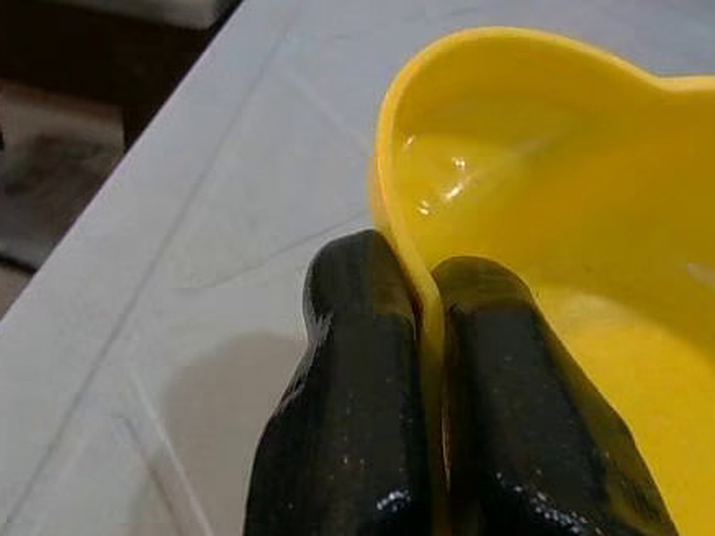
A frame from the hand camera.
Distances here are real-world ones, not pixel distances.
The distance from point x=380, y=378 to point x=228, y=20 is 27.5 centimeters.
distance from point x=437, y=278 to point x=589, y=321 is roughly 7.2 centimeters
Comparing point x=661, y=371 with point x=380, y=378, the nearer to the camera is point x=380, y=378.
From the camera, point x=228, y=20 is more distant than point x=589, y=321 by 15.5 centimeters.
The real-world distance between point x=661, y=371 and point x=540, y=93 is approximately 6.8 centimeters.
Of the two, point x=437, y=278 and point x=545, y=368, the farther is point x=437, y=278.
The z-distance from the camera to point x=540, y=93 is 12.0 centimeters.
